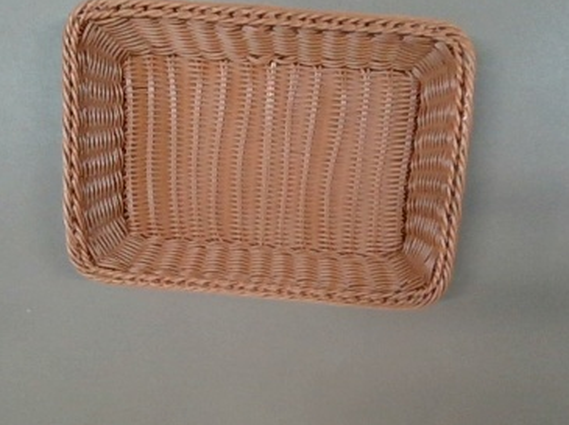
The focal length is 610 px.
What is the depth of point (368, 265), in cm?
58.5
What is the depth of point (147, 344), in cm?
62.0
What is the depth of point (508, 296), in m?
0.60
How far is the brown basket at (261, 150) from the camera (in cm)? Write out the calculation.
Actual span ≈ 34.5 cm
Edges: (64, 135), (463, 167)
Apparent span = √((463 - 64)² + (167 - 135)²) = 400 px
Distance = focal length × actual span / apparent span = 610 × 34.5 / 400 = 52.6 cm
